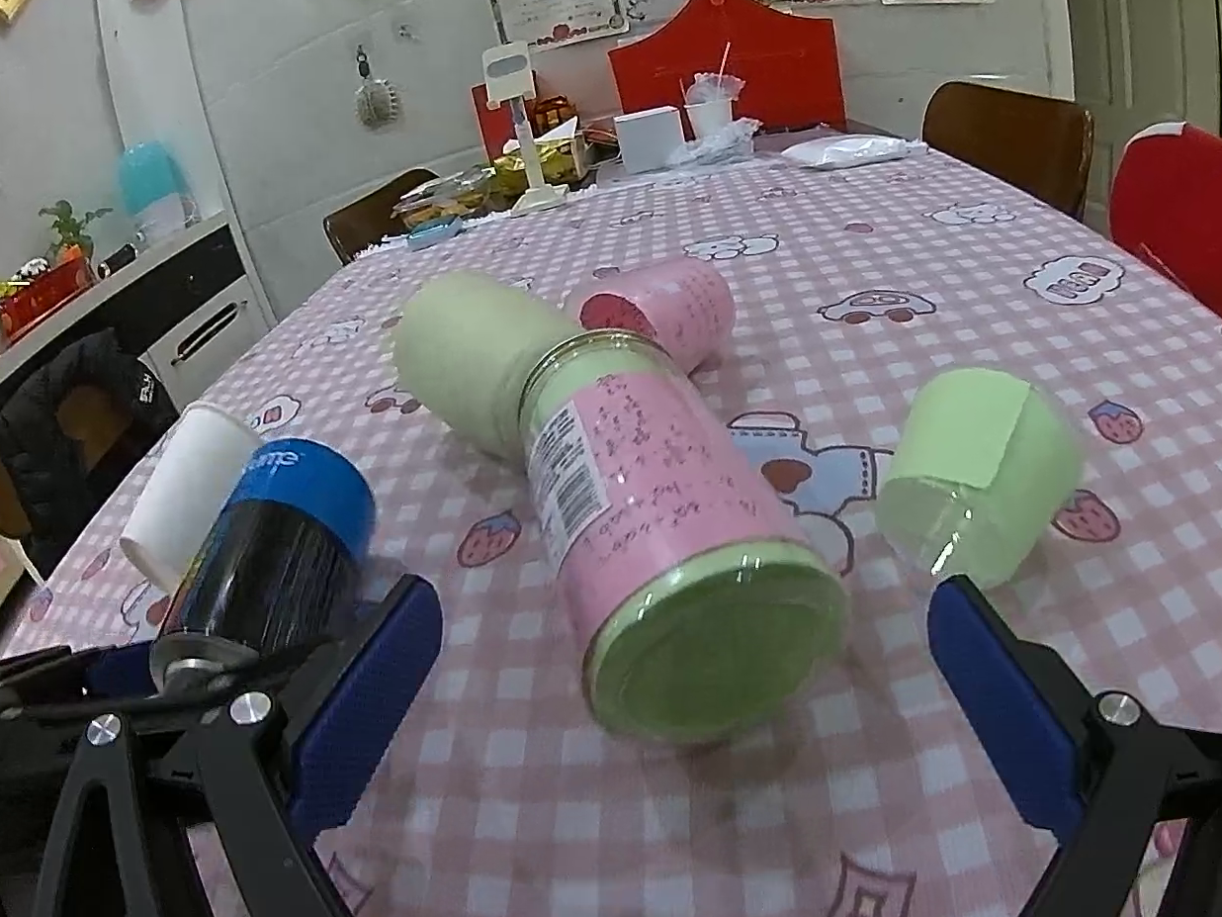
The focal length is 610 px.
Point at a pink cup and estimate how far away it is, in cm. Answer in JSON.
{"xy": [661, 311], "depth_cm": 28.3}
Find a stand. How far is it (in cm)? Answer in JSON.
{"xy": [528, 142], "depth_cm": 76.3}
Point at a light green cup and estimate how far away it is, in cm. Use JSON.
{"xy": [978, 489], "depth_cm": 14.4}
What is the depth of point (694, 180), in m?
0.731
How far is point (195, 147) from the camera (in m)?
1.108
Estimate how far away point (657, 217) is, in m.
0.608
